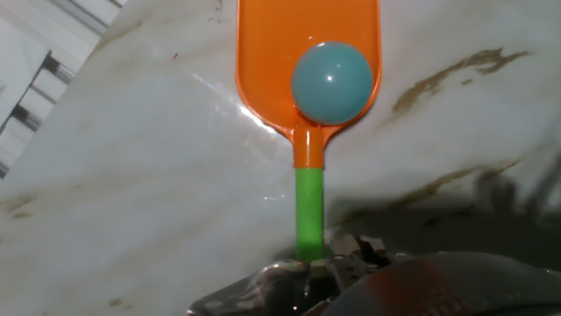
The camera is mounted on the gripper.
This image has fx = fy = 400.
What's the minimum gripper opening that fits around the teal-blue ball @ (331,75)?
5.3 cm
